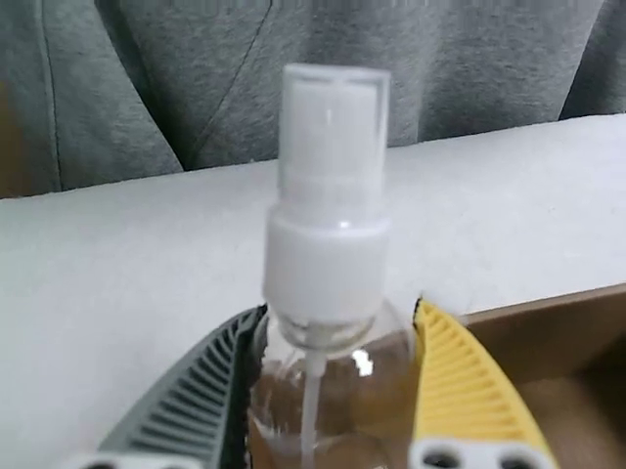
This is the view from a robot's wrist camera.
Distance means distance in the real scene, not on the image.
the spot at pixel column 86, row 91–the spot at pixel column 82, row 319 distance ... 15.7cm
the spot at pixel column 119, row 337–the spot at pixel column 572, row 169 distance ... 27.6cm
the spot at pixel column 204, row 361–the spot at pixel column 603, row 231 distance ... 23.2cm
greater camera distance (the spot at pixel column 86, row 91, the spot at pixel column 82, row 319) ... The spot at pixel column 86, row 91
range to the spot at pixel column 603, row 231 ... 23.9cm
